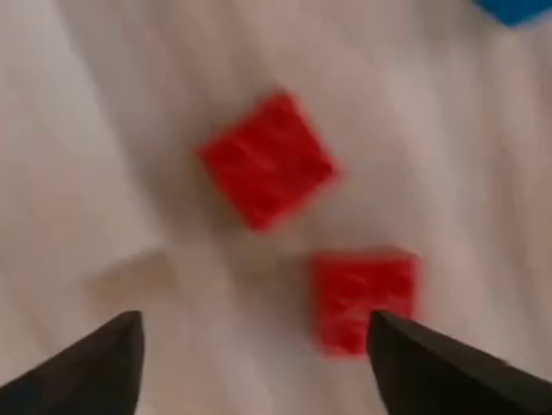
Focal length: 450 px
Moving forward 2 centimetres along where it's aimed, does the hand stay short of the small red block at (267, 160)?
yes

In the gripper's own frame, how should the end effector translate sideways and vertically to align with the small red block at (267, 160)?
right by 0.3 centimetres, up by 3.4 centimetres

